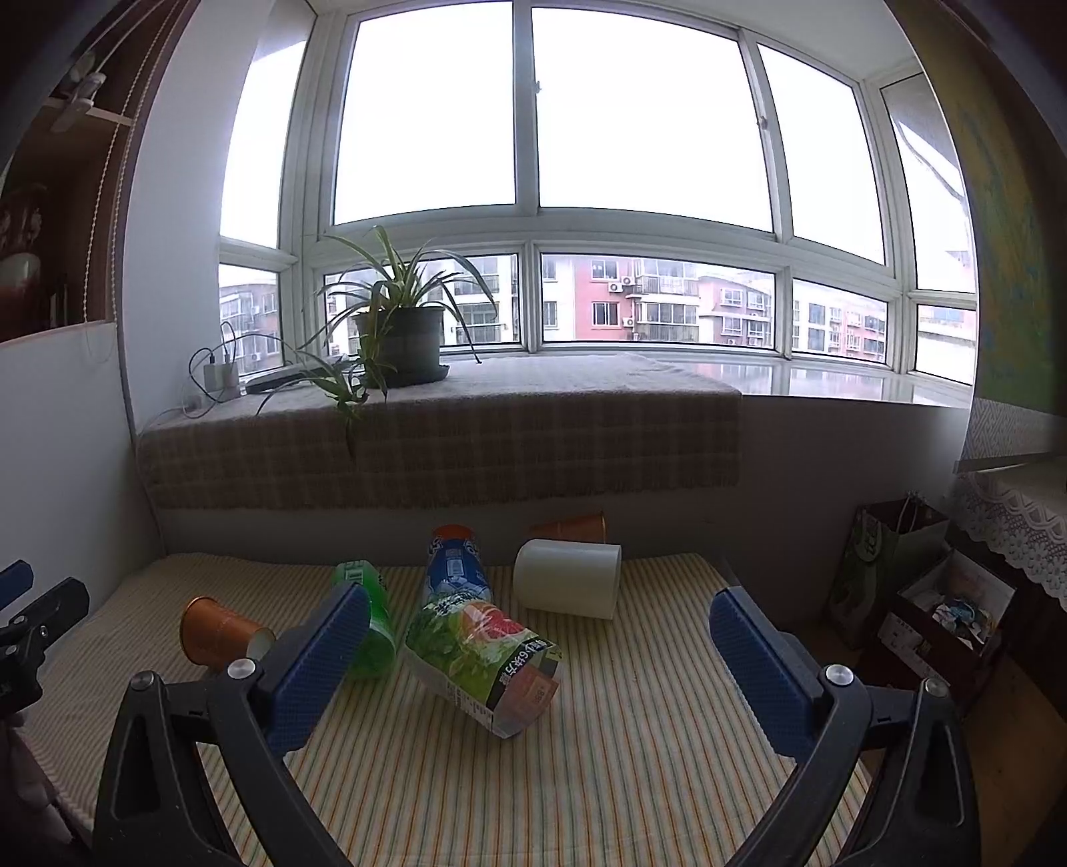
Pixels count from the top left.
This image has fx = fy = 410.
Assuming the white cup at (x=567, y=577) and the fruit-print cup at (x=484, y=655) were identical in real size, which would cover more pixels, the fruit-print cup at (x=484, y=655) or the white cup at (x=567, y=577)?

the fruit-print cup

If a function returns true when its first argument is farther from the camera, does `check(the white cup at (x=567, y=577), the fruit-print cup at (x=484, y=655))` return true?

yes

